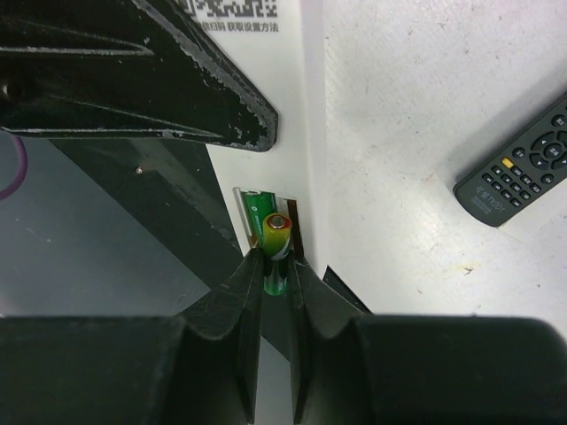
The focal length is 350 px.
The vector from the surface at (399, 293) to the surface at (512, 193) has a length of 147mm.
The surface at (236, 125) sits 91mm from the camera.
As for the surface at (399, 293) and the surface at (294, 26), the farther away is the surface at (399, 293).
